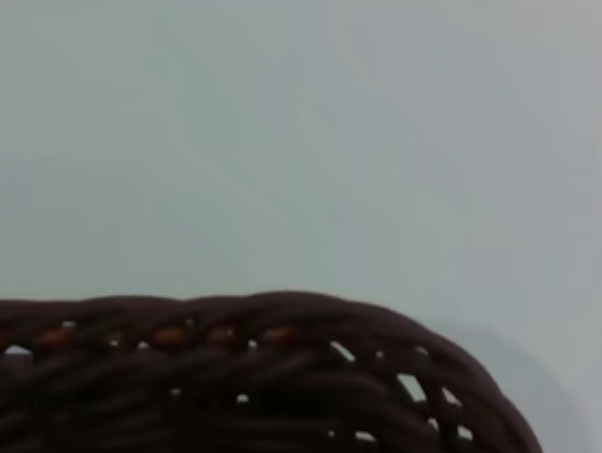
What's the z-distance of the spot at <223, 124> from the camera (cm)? 33.4 centimeters
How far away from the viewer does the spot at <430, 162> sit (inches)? 12.5 inches
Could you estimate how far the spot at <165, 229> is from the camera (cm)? 32.2 centimeters
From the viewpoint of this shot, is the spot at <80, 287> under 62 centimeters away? yes
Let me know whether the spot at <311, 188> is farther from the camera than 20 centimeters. yes
